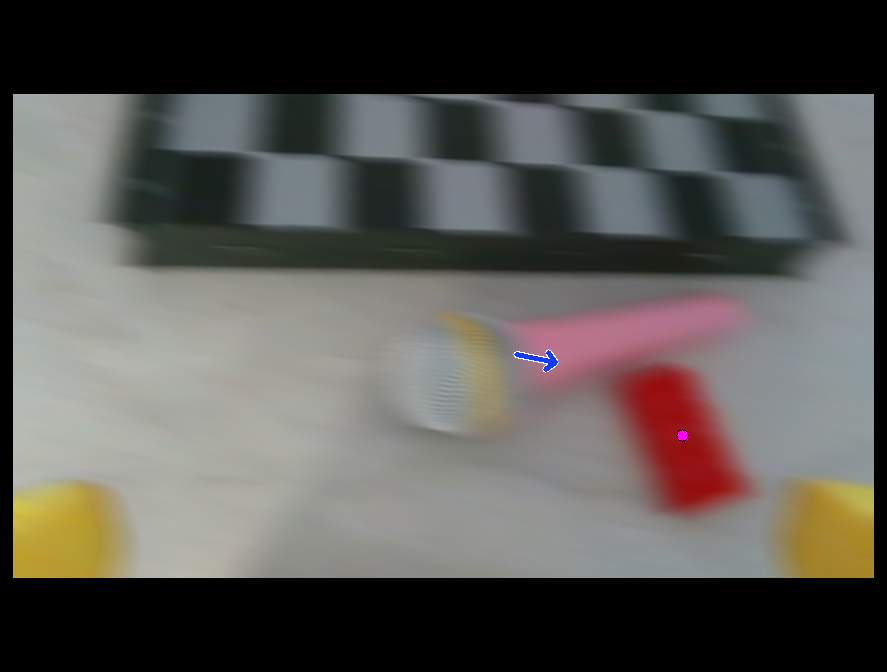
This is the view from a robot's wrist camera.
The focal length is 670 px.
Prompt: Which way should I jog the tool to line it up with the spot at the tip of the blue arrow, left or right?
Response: Should be right.

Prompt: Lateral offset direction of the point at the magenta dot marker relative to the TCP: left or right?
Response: Easy: right.

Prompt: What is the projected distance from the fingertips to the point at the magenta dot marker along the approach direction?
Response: 16.6 cm more.

